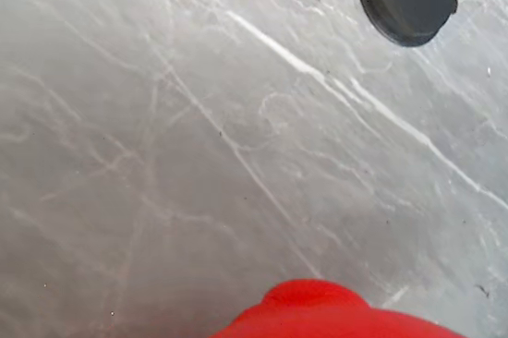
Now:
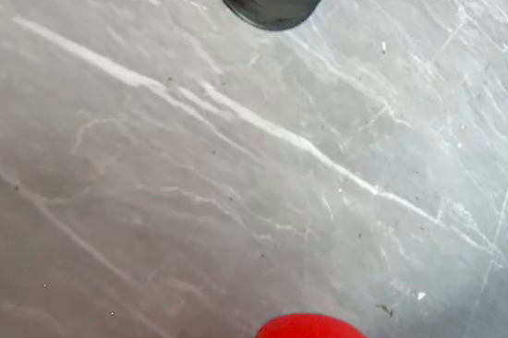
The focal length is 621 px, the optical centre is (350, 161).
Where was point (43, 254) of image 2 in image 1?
[233, 186]
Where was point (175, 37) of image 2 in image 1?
[333, 41]
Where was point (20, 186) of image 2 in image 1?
[223, 132]
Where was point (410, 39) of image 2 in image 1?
out of view
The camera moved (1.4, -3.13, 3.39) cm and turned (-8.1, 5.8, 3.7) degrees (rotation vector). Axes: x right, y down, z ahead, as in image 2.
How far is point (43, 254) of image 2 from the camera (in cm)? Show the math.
Match in image 1: (233, 186)
Lens distortion: small, but non-square pixels can throw off triangulation
Depth ≈ 12.3 cm
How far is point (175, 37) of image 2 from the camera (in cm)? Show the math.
Match in image 1: (333, 41)
Lens distortion: small, but non-square pixels can throw off triangulation
Depth ≈ 14.3 cm
